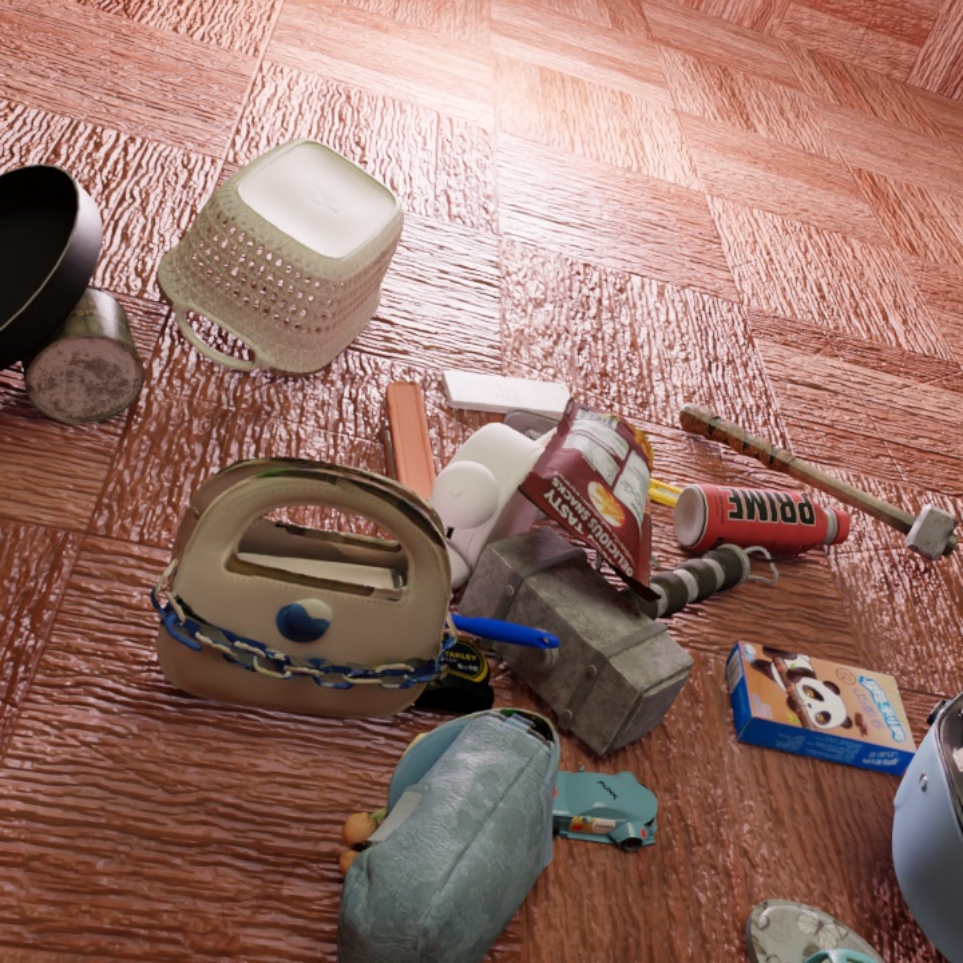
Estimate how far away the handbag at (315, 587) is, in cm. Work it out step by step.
Edges: (153, 589), (451, 587)
Actual size across the view ≈ 19.7 cm
Size in pixels = √((451 - 153)² + (589 - 587)²) = 298 px
Focal length ≈ 1230 px
Distance = focal length × actual size / size in pixels = 1230 × 19.7 / 298 = 81.3 cm
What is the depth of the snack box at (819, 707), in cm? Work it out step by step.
Edges: (727, 689), (911, 729)
Actual size across the view ≈ 15.7 cm
Size in pixels = √((911 - 727)² + (729 - 689)²) = 188 px
Distance = focal length × actual size / size in pixels = 1230 × 15.7 / 188 = 102.7 cm
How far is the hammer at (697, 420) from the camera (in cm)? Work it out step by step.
Edges: (683, 407), (954, 543)
Actual size across the view ≈ 31.6 cm
Size in pixels = √((954 - 683)² + (543 - 407)²) = 303 px
Distance = focal length × actual size / size in pixels = 1230 × 31.6 / 303 = 128.3 cm
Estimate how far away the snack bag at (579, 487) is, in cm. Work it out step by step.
Edges: (523, 480), (658, 597)
Actual size across the view ≈ 14.4 cm
Size in pixels = √((658 - 523)² + (597 - 480)²) = 179 px
Distance = focal length × actual size / size in pixels = 1230 × 14.4 / 179 = 98.9 cm
